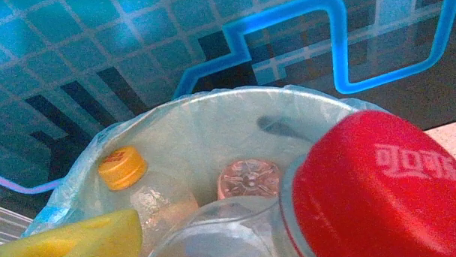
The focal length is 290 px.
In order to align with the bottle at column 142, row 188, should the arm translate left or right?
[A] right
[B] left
B
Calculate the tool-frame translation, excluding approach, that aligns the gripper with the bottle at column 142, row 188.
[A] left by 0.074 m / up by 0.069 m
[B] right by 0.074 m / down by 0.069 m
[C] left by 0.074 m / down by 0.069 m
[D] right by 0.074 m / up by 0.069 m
C
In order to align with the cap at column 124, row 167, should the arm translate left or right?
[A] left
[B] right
A
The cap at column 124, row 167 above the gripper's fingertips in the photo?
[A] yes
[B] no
A
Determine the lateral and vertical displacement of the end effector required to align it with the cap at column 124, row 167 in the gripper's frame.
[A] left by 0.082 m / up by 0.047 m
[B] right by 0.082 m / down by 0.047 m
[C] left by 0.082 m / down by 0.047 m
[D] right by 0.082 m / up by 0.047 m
C
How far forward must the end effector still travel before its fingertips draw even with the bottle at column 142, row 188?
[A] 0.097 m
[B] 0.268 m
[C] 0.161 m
A
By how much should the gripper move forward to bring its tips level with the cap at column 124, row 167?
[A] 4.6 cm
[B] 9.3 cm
B
